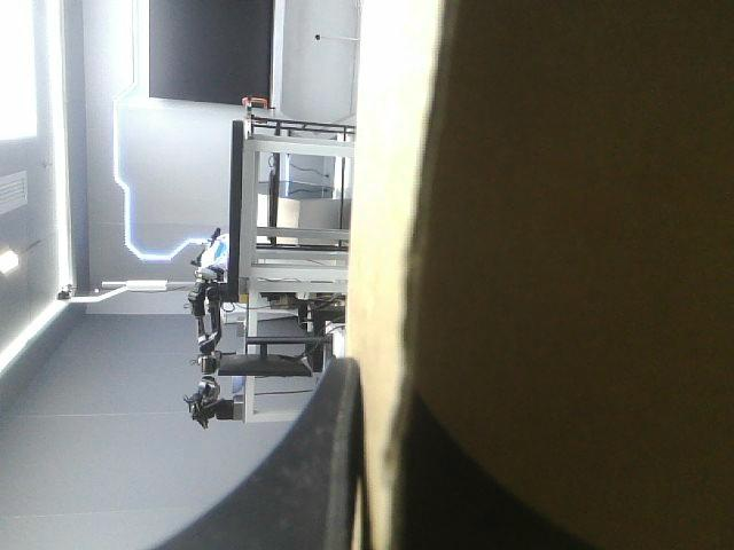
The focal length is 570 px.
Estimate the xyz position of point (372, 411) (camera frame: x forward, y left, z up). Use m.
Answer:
(0.097, -0.002, -0.028)

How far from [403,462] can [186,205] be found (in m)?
4.752

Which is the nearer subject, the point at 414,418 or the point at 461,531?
the point at 461,531

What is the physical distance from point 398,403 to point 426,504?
0.025 m

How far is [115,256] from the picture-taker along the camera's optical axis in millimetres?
4678

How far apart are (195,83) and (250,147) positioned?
2030 mm

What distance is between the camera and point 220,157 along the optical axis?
4.551m

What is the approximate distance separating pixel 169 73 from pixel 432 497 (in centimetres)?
475.0

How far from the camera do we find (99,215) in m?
4.609

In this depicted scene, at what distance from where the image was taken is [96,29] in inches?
171.77

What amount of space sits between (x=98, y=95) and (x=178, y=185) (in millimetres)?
903

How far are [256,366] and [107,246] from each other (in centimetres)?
265.4

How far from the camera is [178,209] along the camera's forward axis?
459.8 centimetres

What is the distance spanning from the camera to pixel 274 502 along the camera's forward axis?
68 mm

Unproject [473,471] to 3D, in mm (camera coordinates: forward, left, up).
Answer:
(75, -15, -30)

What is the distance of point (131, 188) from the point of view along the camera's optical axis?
14.895ft

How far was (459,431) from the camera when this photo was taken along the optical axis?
0.089 meters

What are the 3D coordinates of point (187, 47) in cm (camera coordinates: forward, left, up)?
(434.7, 133.1, 152.1)

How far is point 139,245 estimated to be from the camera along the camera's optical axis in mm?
4649
